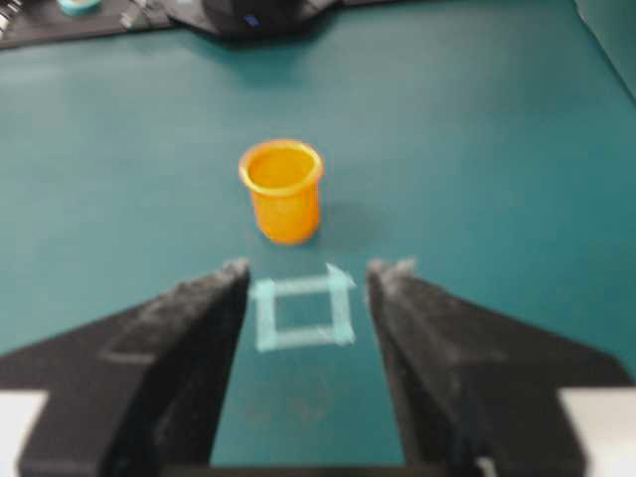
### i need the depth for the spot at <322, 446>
Its depth is about 38.6 centimetres.

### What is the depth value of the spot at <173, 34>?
Estimated at 74.6 centimetres.

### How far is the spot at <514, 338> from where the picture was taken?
Depth: 9.8 centimetres.

